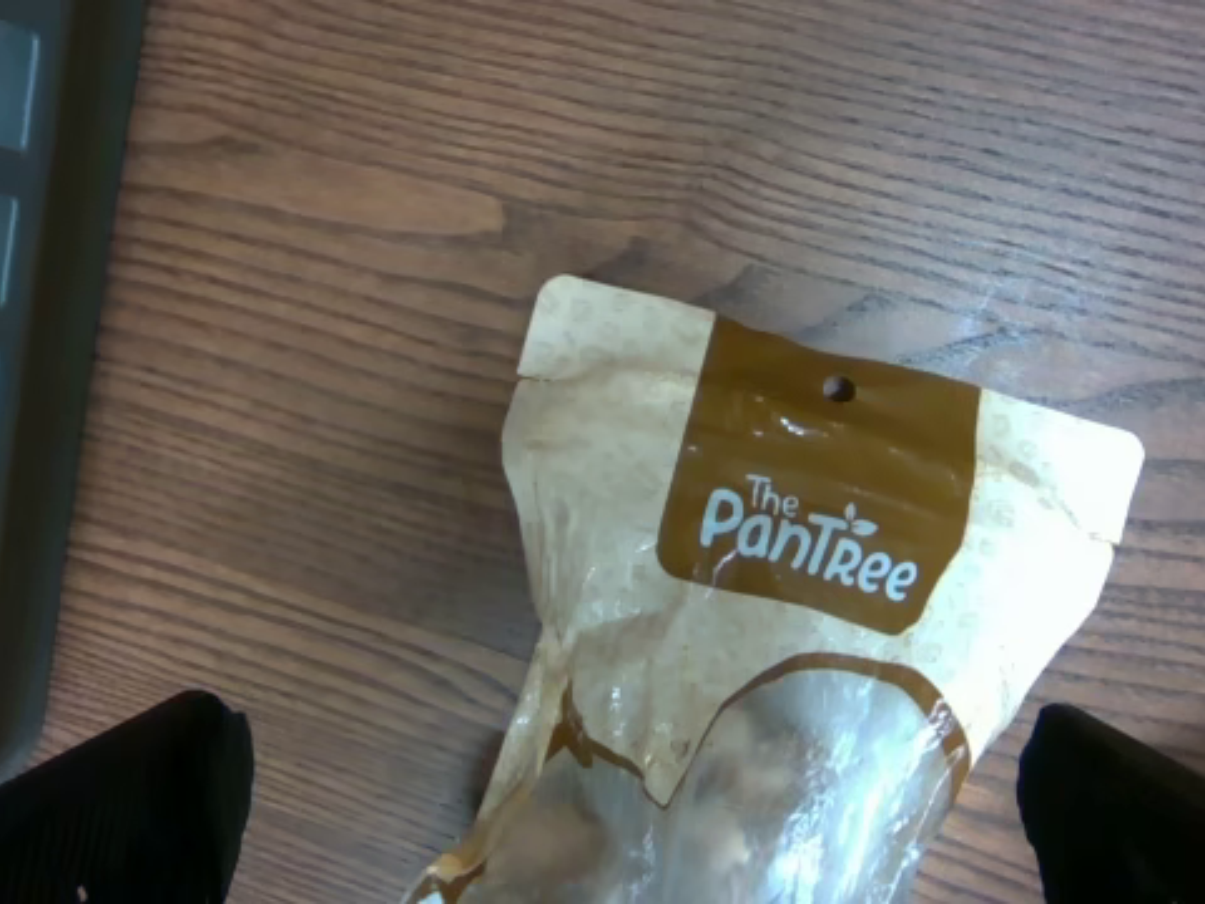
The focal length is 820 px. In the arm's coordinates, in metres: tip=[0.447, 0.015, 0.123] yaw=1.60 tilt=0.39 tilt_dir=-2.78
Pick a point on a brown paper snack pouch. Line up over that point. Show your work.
Brown paper snack pouch: pixel (819, 523)
Where the gripper would land: (675, 570)
Offset right in the image ~ 0.032 m
Offset up in the image ~ 0.010 m
Image right, in the arm's axes = (cos(yaw), sin(yaw)) = (cos(1.60), sin(1.60)) = (-0.029, 1.000)
Image up, in the arm's axes = (-sin(yaw), cos(yaw)) = (-1.000, -0.029)
Move = offset right * image right + offset up * image up = 0.032 * (-0.029, 1.000) + 0.010 * (-1.000, -0.029) = (-0.011, 0.032) m
New position = tip + move = (0.447, 0.015) + (-0.011, 0.032) = (0.436, 0.047) m
Distance to move = sqrt((-0.011)**2 + 0.032**2) = 0.034 m
Already lined up (within 0.02 m)? 0.034 >= 0.02, so no
